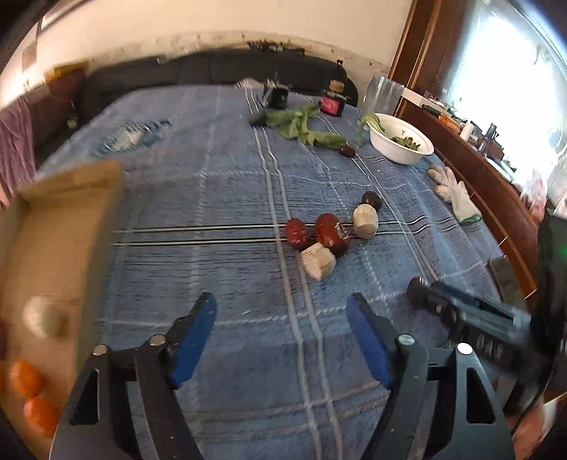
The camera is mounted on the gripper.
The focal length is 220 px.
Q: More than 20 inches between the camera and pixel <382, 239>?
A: No.
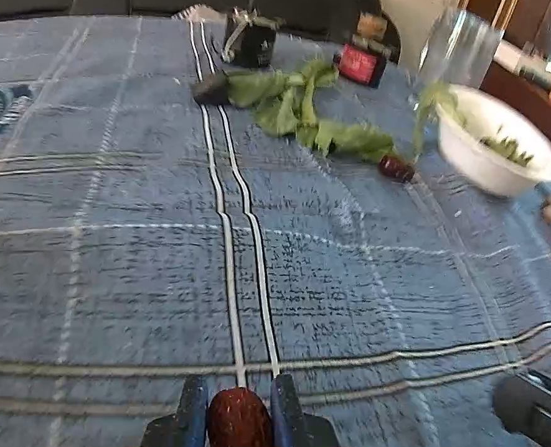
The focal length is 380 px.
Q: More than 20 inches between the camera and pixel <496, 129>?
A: No.
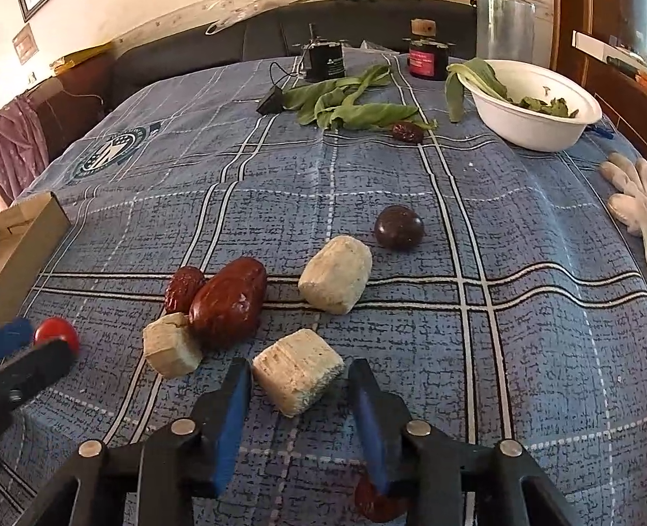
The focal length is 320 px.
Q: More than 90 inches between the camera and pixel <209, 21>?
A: No.
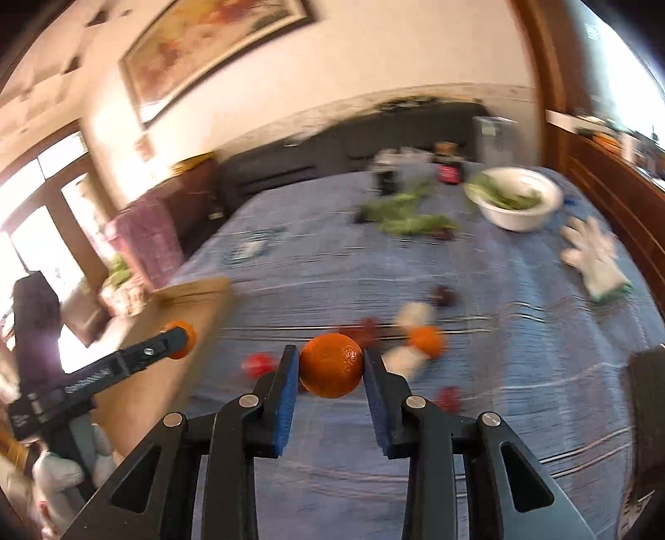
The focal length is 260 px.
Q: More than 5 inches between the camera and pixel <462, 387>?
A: Yes.
